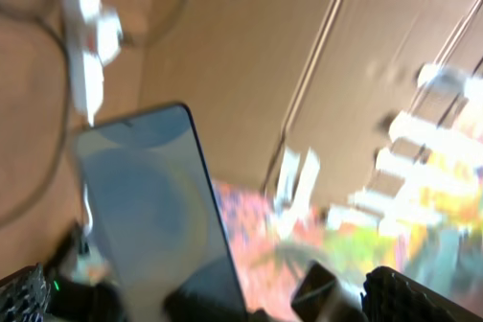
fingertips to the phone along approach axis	8.5 cm
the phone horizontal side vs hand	left
